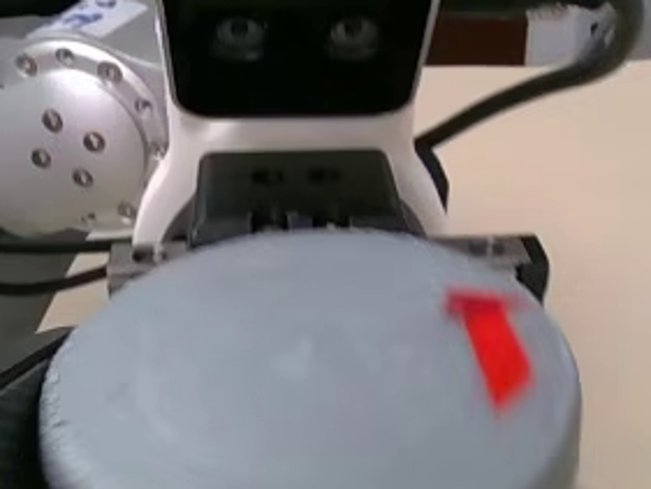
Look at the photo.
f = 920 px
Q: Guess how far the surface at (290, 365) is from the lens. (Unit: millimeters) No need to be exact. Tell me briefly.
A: It's about 84 millimetres away.
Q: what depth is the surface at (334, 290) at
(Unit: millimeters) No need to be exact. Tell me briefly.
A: About 94 millimetres from the camera.
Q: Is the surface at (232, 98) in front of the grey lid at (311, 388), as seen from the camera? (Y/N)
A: N
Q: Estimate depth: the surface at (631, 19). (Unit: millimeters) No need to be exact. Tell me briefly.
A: 170 millimetres.
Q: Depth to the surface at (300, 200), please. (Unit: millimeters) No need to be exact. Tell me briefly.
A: About 164 millimetres.
